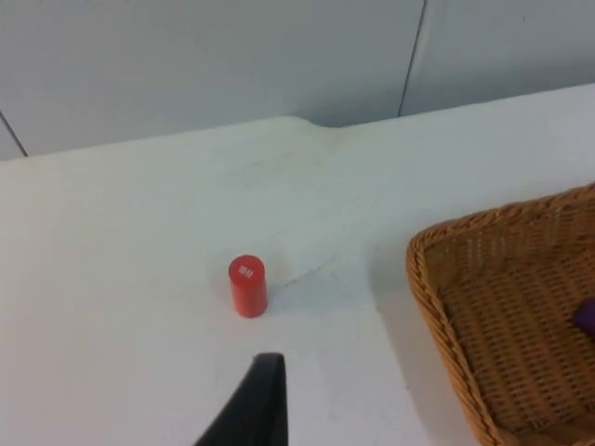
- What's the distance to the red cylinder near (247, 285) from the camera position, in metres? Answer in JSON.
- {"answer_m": 0.453}
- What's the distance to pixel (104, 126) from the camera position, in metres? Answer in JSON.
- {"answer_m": 0.580}
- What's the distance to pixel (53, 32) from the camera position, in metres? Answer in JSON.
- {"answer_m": 0.482}
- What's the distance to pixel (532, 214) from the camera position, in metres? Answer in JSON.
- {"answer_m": 0.491}
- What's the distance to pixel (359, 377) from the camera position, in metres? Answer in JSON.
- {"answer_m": 0.472}
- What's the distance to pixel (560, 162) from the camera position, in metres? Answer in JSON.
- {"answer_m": 0.598}
